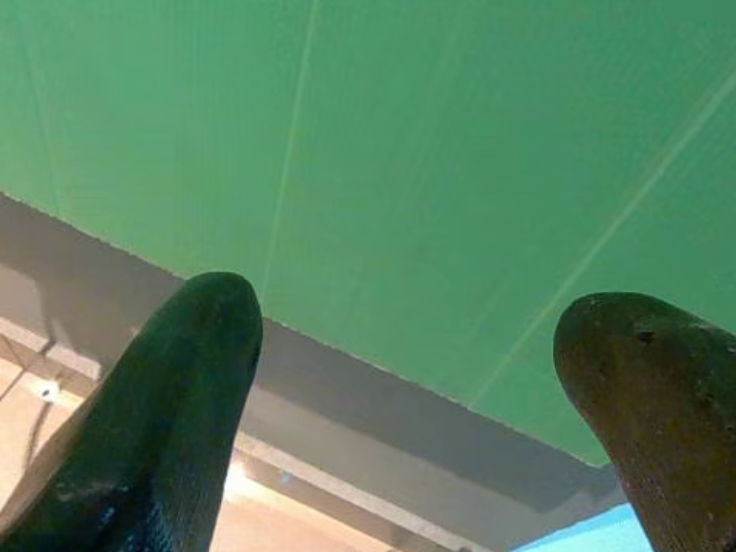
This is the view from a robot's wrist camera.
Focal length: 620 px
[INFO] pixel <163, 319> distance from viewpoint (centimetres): 8
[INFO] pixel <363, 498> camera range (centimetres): 63
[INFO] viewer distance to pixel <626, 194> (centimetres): 19
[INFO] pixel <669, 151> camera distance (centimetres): 17
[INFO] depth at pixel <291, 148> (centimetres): 23
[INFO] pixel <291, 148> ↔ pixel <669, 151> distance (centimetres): 13
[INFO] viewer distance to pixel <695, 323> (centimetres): 8
